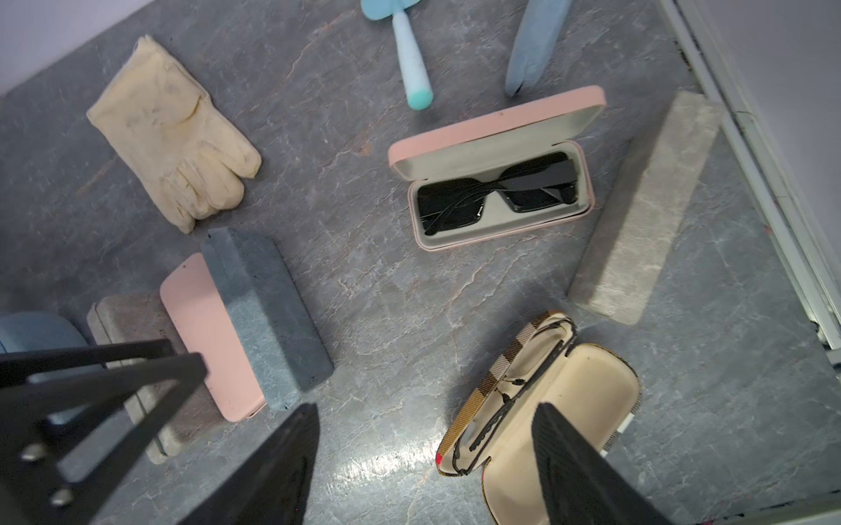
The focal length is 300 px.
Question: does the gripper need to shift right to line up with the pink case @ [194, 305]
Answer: No.

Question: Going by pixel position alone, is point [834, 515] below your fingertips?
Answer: Yes.

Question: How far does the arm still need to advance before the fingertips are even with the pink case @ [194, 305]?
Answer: 18.6 centimeters.

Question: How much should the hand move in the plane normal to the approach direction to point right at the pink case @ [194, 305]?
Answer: Left by 23.7 centimeters / down by 9.1 centimeters.

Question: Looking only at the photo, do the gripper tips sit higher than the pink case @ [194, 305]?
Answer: No.

